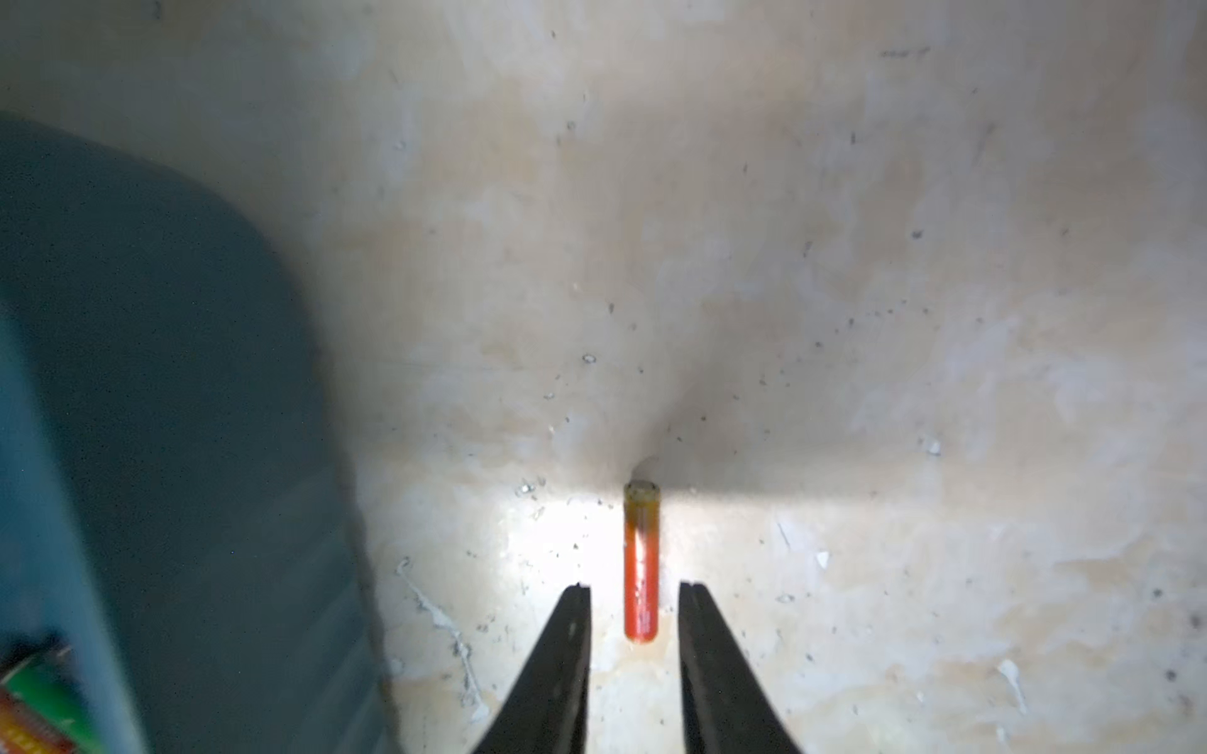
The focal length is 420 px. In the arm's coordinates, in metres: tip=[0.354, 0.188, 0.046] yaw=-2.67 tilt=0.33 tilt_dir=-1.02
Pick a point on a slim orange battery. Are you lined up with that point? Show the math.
Slim orange battery: at (643, 496)
Spot straight below the gripper: (619, 554)
Gap right in the image ≈ 0.006 m
Gap up in the image ≈ 0.016 m
Image right, in the arm's axes = (cos(yaw), sin(yaw)) = (cos(-2.67), sin(-2.67)) = (-0.891, -0.454)
Image up, in the arm's axes = (-sin(yaw), cos(yaw)) = (0.454, -0.891)
Move = gap right · image right + gap up · image up = 0.006 · (-0.891, -0.454) + 0.016 · (0.454, -0.891) = (0.002, -0.017) m
Target = tip + move = (0.354, 0.188) + (0.002, -0.017) = (0.356, 0.171) m
Distance to move = √(0.002² + (-0.017)²) = 0.017 m
Lined up (within 0.02 m)? 0.017 < 0.02, so yes
